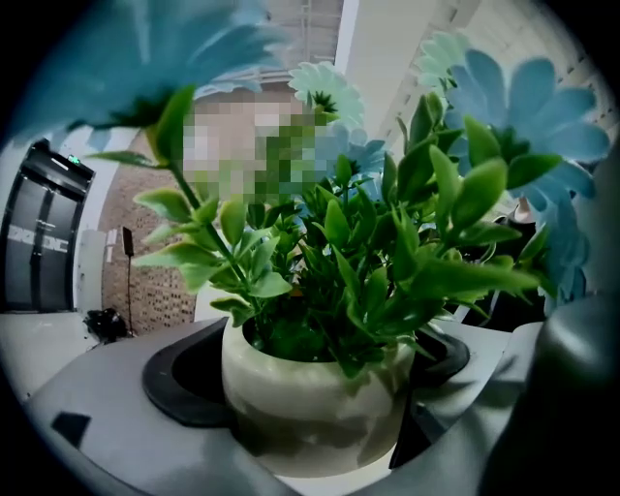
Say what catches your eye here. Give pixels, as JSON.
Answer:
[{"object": "cream flower pot", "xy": [310, 402]}]

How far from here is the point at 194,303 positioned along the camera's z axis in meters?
1.408
